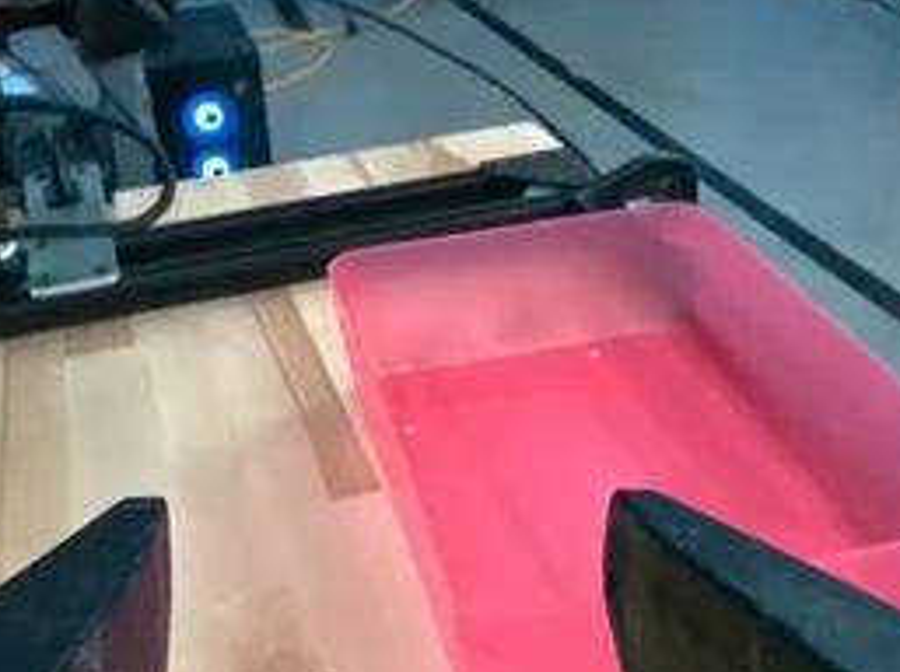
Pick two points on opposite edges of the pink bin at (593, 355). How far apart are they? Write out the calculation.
Real size ~ 20.4 cm
Edge pixels: (399, 517), (889, 371)
Apparent size = sqrt((889 - 399)**2 + (517 - 371)**2) = 511 px
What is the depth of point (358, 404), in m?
0.571
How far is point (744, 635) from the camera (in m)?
0.086
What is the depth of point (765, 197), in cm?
246.1
